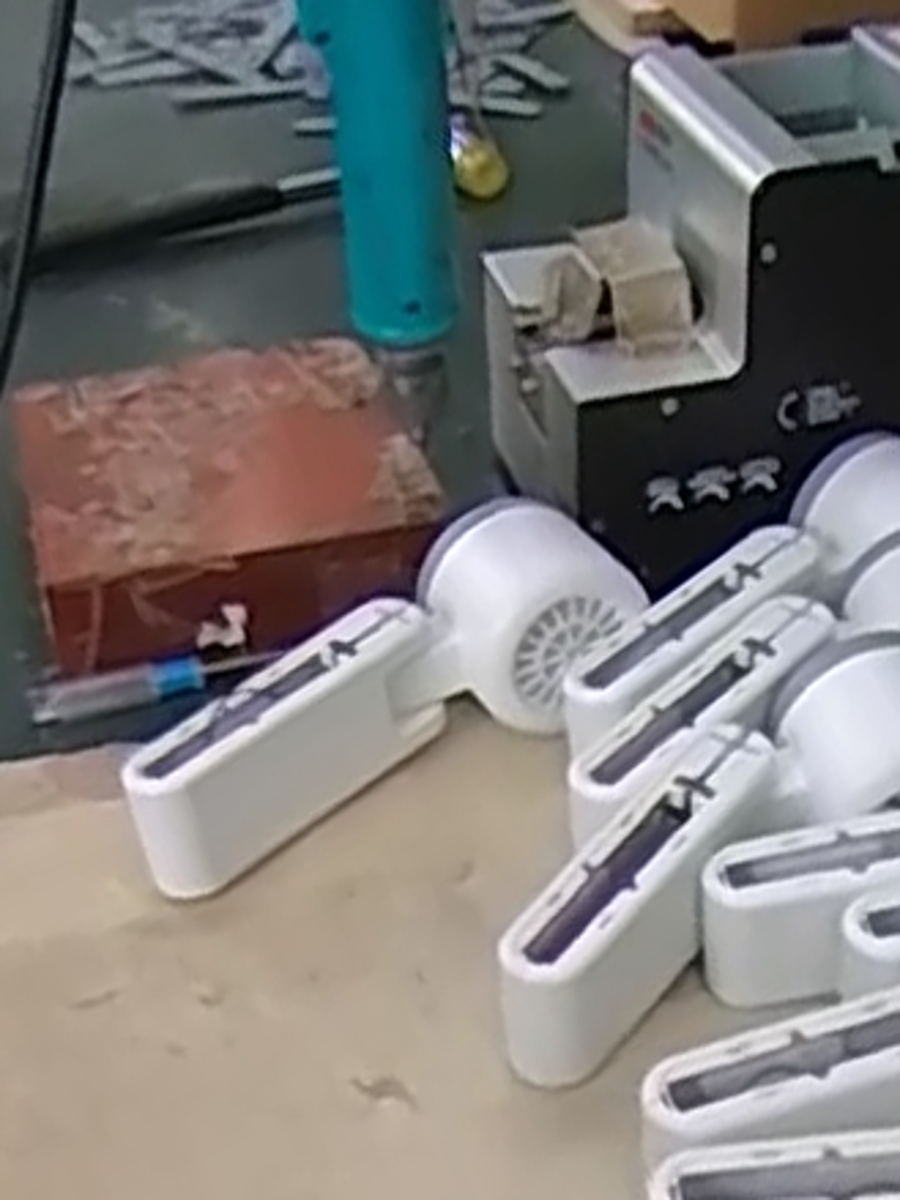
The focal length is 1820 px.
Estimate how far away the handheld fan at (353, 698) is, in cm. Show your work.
Opposite edges: (152, 882), (611, 552)
Real size ≈ 16.4 cm
Apparent size = √((611 - 152)² + (882 - 552)²) = 565 px
Distance = focal length × real size / apparent size = 1820 × 16.4 / 565 = 52.8 cm
